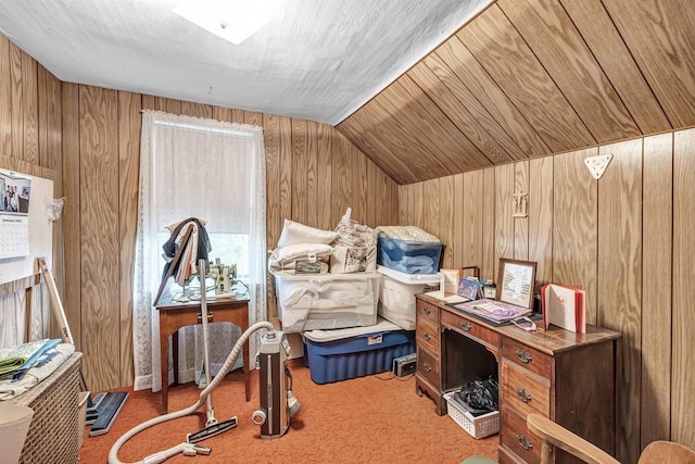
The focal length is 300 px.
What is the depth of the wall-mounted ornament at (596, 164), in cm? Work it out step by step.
Opposite edges: (584, 160), (612, 160)
Physical span ≈ 15.0 cm
Span in pixels = 612 - 584 = 28 px
Distance from the camera = focal length · physical span / span in pixels = 300 · 15.0 / 28 = 160.7 cm
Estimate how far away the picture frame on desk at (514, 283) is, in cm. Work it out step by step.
Opposite edges: (517, 259), (517, 306)
Physical span ≈ 29.6 cm
Span in pixels = 306 - 259 = 47 px
Distance from the camera = focal length · physical span / span in pixels = 300 · 29.6 / 47 = 188.9 cm
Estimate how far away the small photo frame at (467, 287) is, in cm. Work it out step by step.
Opposite edges: (457, 289), (481, 289)
Physical span ≈ 17.0 cm
Span in pixels = 481 - 457 = 24 px
Distance from the camera = focal length · physical span / span in pixels = 300 · 17.0 / 24 = 212.5 cm
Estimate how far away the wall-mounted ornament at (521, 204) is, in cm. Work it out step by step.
Opposite edges: (520, 191), (520, 218)
Physical span ≈ 17.9 cm
Span in pixels = 218 - 191 = 27 px
Distance from the camera = focal length · physical span / span in pixels = 300 · 17.9 / 27 = 198.9 cm
